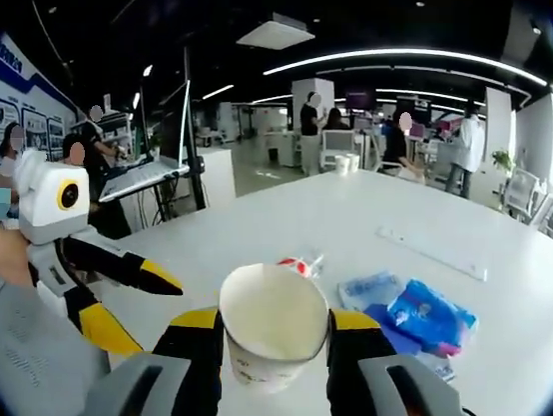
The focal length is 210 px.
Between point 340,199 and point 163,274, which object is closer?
point 163,274

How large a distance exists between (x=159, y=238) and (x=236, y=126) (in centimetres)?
533.1

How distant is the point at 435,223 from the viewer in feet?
1.595

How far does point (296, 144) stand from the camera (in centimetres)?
416.7

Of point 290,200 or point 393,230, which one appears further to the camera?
point 290,200

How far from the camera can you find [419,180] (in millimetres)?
2120

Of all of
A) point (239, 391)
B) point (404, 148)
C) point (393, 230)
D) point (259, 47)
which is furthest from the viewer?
point (259, 47)

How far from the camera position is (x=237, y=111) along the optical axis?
5129 millimetres

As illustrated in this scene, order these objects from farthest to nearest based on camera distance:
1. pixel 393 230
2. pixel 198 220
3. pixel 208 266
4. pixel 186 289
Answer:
pixel 198 220, pixel 393 230, pixel 208 266, pixel 186 289

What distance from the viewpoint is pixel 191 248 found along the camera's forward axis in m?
0.437

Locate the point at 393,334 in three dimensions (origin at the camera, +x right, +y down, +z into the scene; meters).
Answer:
(0.152, 0.160, 0.204)

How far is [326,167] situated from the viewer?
9.334 ft

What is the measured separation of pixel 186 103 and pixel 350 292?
22.04 inches

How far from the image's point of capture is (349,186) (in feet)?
2.621

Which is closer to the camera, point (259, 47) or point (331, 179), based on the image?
point (331, 179)

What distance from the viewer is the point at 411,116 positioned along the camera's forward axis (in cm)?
251.2

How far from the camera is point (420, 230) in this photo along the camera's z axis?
1.506ft

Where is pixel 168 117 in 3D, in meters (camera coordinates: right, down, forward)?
(-0.372, -0.318, 0.614)

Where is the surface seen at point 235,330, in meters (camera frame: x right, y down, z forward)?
(-0.020, 0.059, 0.088)

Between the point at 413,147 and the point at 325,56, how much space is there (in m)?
2.585

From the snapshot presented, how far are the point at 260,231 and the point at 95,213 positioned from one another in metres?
1.506

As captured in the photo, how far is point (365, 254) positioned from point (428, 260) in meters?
0.146

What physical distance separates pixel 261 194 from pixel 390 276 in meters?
0.541
